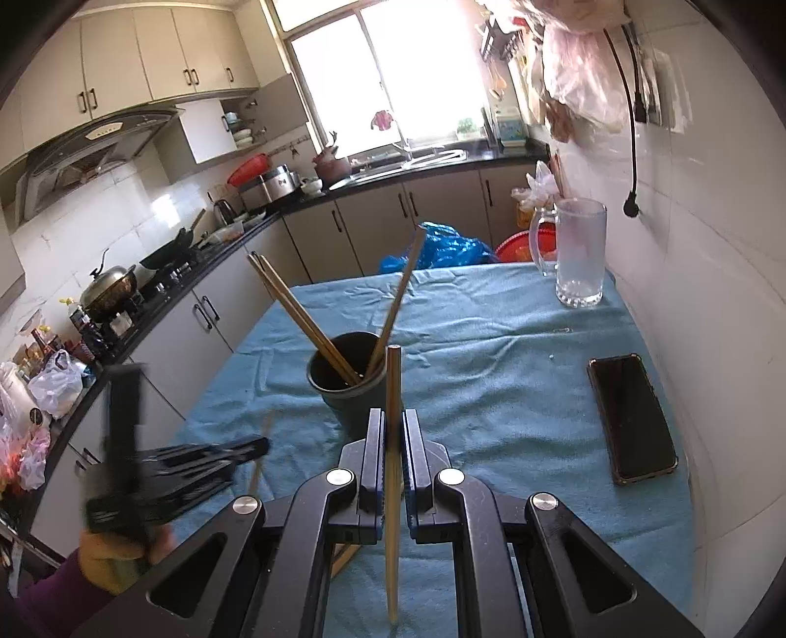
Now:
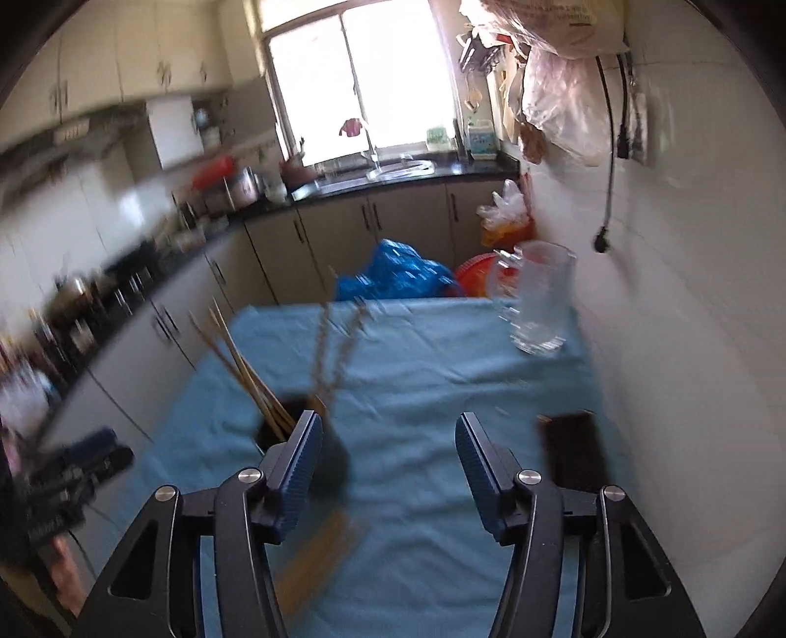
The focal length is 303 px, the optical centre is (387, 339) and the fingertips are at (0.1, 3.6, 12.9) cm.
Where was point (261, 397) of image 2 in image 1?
[321, 341]
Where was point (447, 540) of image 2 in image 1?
[503, 479]
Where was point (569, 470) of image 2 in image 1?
[620, 407]
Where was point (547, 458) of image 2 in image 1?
[599, 395]
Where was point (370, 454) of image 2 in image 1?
[422, 400]
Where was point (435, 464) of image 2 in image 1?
[488, 406]
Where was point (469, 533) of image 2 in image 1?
[524, 472]
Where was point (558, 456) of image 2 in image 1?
[608, 394]
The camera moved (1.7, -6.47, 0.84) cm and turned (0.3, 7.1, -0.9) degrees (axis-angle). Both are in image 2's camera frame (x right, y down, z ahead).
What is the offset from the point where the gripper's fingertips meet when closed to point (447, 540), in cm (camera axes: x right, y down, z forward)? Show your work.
Same point in image 1: (503, 479)
Lens distortion: too large to triangulate
Estimated depth ≈ 24.8 cm
Right of the camera ≈ 6.0 cm
Down from the camera ≈ 20.0 cm
Offset = (right, down, depth) - fingertips = (6.0, 20.0, 24.8) - (0.1, 3.6, 12.9) = (5.9, 16.4, 11.9) cm
Between the fingers? no
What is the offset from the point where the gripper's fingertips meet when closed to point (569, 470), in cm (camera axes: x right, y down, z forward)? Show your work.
Same point in image 1: (620, 407)
Lens distortion: too large to triangulate
Estimated depth ≈ 26.4 cm
Right of the camera ≈ 20.0 cm
Down from the camera ≈ 14.4 cm
Offset = (right, down, depth) - fingertips = (20.0, 14.4, 26.4) - (0.1, 3.6, 12.9) = (19.9, 10.8, 13.5) cm
Between the fingers? no
